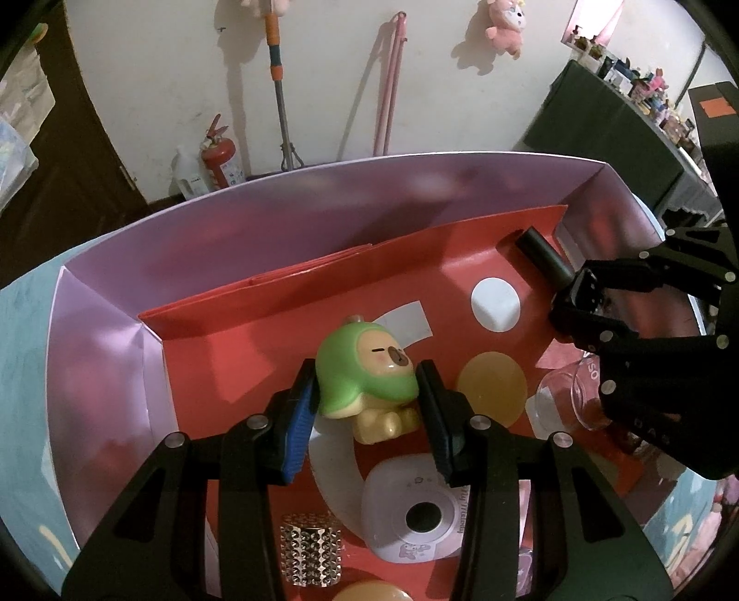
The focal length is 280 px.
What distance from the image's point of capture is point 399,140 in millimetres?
1051

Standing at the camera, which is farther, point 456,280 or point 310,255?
point 456,280

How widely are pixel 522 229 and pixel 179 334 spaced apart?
202mm

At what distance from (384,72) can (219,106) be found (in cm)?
57.3

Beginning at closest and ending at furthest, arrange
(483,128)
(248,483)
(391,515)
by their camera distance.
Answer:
(248,483), (391,515), (483,128)

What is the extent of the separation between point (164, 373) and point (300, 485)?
86 mm

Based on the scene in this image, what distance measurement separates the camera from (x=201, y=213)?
8.6 cm

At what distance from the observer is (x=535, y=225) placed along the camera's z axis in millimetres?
156

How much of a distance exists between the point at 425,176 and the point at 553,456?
0.358 feet

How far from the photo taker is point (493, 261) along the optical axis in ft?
0.506

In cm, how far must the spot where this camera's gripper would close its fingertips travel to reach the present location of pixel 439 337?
3.9

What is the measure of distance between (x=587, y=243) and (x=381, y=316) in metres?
0.168

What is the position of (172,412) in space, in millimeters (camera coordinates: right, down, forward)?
(-95, 57, 107)

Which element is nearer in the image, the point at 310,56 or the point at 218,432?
the point at 218,432

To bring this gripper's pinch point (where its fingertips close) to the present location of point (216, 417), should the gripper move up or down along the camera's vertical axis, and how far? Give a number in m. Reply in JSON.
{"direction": "down", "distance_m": 0.022}

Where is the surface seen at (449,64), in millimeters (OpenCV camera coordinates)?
(292, -819, 737)

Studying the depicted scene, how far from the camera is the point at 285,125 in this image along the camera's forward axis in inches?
28.33

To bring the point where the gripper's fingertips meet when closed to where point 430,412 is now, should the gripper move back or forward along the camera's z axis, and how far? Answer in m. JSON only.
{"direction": "back", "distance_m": 0.044}

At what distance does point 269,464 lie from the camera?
0.207ft

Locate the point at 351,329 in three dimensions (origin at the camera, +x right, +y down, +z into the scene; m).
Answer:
(-0.006, 0.013, 0.106)

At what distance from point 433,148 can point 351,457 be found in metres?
1.277

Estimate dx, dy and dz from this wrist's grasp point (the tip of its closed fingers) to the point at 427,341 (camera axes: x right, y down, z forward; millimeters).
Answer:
(30, -12, 5)

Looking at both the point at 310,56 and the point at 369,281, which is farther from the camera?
the point at 310,56

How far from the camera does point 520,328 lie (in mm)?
141

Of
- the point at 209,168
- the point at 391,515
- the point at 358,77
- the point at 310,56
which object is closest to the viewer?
the point at 391,515

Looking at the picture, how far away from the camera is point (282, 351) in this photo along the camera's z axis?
0.414 ft

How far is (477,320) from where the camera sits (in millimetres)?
141
